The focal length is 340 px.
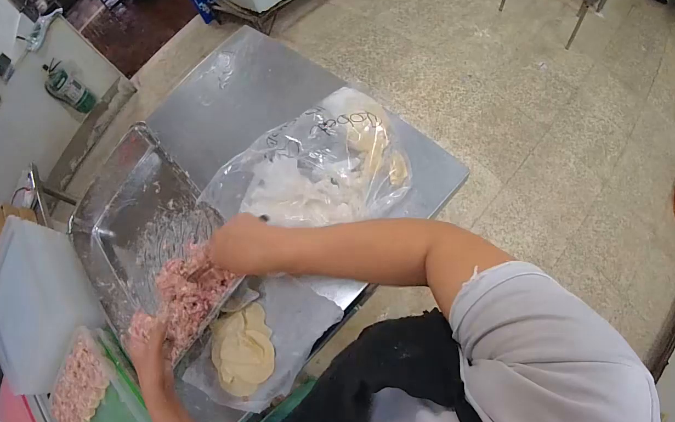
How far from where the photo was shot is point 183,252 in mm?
615

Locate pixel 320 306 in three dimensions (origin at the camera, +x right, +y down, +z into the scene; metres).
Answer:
(-0.029, 0.156, 0.541)

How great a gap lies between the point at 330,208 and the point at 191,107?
0.49m

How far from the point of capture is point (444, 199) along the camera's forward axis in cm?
56.9

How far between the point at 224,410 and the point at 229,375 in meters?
0.08

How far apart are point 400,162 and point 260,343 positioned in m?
0.39

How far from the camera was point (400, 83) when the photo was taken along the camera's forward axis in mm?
1646

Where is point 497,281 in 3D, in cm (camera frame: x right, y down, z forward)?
(12.5, 5.4, 24.1)

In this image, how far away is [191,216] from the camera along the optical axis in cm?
63.6

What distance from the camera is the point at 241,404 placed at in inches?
19.96

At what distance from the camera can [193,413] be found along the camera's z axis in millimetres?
520

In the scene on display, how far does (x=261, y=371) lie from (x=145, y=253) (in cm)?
35.7

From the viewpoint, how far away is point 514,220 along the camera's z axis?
52.23 inches

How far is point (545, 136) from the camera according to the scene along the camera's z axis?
1.41m

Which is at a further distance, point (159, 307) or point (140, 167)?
point (140, 167)

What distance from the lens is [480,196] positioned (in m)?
1.39

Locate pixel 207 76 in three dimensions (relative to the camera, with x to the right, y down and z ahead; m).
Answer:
(-0.338, -0.348, 0.775)

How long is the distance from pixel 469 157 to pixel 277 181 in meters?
1.16

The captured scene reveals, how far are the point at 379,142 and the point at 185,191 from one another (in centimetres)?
41.8
